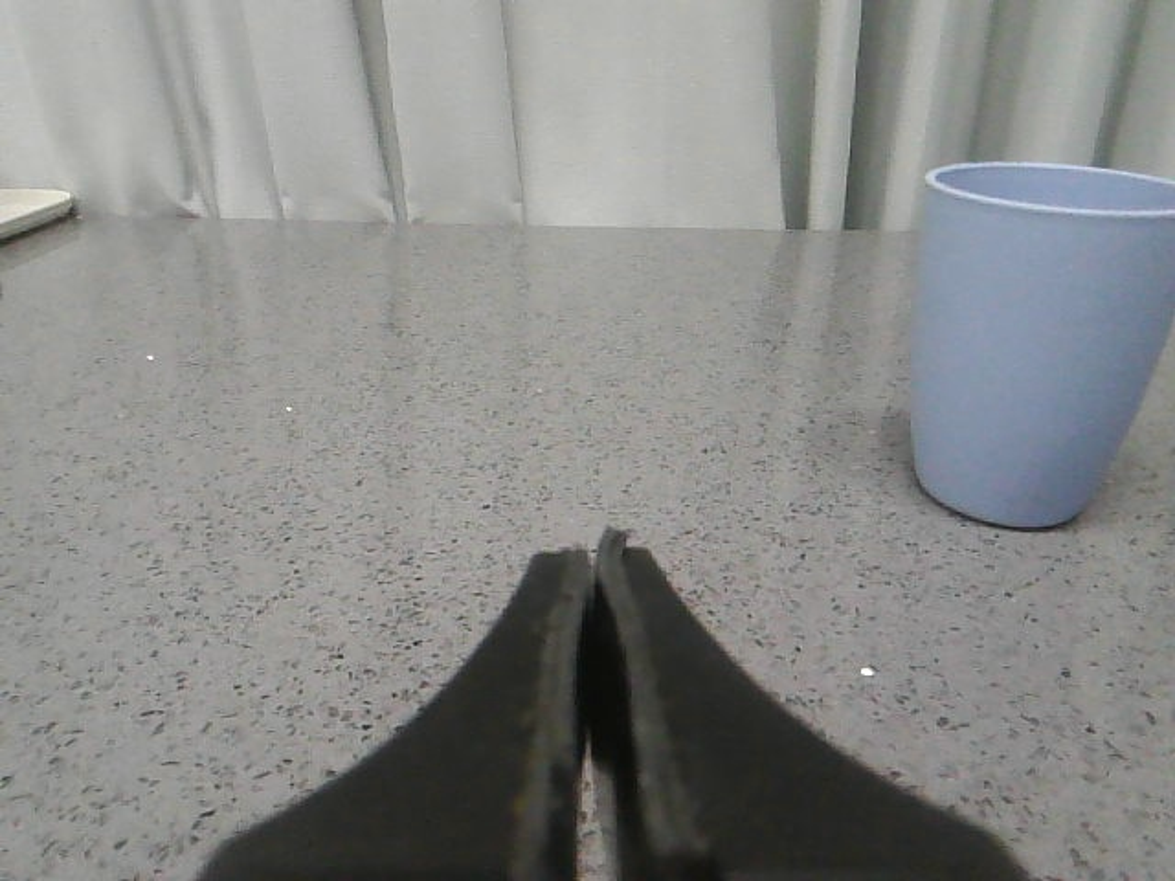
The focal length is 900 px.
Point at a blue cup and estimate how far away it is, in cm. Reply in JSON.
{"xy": [1047, 261], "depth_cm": 24.6}
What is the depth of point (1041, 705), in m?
0.219
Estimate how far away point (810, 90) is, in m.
0.651
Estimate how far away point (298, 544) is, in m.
0.280
